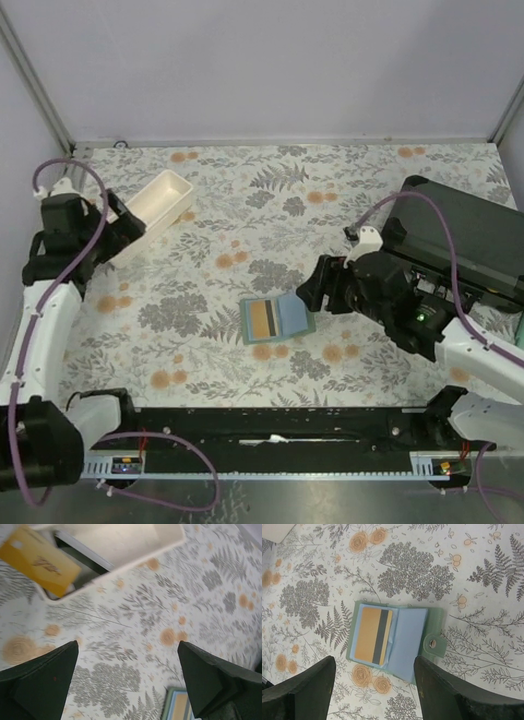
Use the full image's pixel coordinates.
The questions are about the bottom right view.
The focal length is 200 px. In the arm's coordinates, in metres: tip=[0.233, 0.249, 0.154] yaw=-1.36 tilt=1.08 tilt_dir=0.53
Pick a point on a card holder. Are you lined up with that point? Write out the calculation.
Card holder: at (410, 640)
Where the gripper would land, going straight down: (429, 659)
Error right in the image ≈ -0.020 m
Error up in the image ≈ 0.026 m
Image right, in the arm's axes = (cos(yaw), sin(yaw)) = (cos(-1.36), sin(-1.36)) = (0.209, -0.978)
Image up, in the arm's axes = (-sin(yaw), cos(yaw)) = (0.978, 0.209)
Move = error right × image right + error up × image up = -0.020 × (0.209, -0.978) + 0.026 × (0.978, 0.209) = (0.021, 0.025) m
Goal = tip + move = (0.233, 0.249) + (0.021, 0.025) = (0.254, 0.274) m
Distance to move = √(0.021² + 0.025²) = 0.033 m
Lined up (within 0.02 m)? 0.033 ≥ 0.02, so no
